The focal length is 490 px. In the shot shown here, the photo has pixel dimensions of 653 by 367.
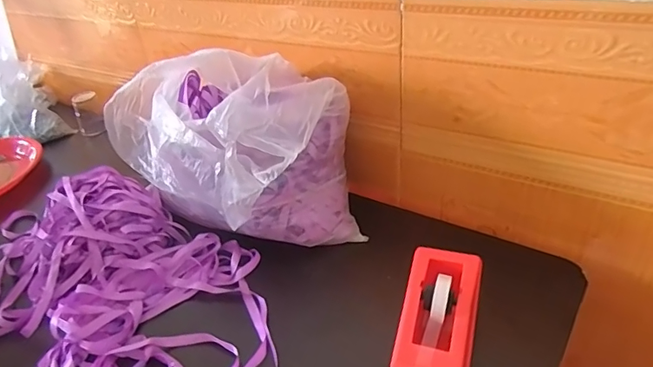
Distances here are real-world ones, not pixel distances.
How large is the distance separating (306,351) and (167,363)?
133 mm

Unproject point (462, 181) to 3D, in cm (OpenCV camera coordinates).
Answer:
(15.9, -0.2, 59.7)

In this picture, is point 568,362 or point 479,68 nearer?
point 479,68

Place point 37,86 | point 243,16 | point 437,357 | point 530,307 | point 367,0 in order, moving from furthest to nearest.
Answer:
point 37,86 → point 243,16 → point 367,0 → point 530,307 → point 437,357

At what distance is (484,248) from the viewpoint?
1.734ft

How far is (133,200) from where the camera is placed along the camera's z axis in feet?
1.926

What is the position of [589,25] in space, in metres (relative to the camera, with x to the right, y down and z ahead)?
(0.223, -0.135, 0.444)

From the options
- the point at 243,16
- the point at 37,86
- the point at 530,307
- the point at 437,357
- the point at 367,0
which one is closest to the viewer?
the point at 437,357

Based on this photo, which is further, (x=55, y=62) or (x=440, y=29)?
(x=55, y=62)

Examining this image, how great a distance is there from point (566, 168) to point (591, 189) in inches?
1.27

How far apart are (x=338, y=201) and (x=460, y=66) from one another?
202mm

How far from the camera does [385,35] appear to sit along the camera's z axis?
0.546 metres

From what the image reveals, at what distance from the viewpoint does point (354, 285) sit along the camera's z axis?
0.555 m

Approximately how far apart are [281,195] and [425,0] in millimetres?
252

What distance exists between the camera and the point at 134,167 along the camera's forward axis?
55.2cm

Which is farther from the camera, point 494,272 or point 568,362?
point 568,362

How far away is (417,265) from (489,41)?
0.756 ft

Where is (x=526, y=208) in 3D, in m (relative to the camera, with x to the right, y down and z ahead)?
(0.223, 0.029, 0.575)

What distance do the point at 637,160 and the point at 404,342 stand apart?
0.280 m

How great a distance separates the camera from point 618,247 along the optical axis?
0.540 m

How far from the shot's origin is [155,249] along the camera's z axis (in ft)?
1.892

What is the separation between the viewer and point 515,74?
19.58 inches

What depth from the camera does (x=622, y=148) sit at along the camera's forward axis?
484 mm
